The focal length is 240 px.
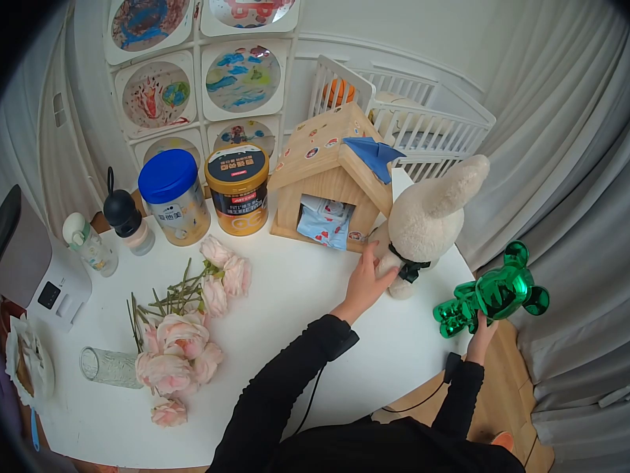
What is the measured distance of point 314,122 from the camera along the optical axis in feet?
1.66

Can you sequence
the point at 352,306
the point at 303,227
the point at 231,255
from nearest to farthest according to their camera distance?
the point at 352,306, the point at 231,255, the point at 303,227

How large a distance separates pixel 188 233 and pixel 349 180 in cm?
36.0

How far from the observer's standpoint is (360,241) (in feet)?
1.79

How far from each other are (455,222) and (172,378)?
20.89 inches

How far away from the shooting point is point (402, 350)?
44.5 cm

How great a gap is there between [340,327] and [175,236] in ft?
1.30

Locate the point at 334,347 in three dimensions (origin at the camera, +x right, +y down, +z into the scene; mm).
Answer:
(31, 186, 373)

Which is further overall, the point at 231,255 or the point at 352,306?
the point at 231,255

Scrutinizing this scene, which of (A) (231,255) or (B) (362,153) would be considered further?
(A) (231,255)

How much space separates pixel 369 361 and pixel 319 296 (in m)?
0.17

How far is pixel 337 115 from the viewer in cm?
45.8

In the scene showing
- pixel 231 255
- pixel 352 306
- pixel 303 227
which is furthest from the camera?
pixel 303 227

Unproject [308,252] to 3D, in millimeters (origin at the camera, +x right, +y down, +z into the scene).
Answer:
(-15, 35, 542)

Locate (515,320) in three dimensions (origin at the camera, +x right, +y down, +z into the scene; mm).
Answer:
(1632, 666, 1371)

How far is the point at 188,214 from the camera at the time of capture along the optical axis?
17.66 inches

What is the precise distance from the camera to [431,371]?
41.9cm

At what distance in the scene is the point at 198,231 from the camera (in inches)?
19.83

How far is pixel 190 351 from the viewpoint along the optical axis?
1.081ft

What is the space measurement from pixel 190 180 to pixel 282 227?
230mm

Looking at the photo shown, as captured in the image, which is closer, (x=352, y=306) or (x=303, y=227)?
(x=352, y=306)

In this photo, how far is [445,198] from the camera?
11.20 inches

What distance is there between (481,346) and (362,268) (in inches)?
12.01
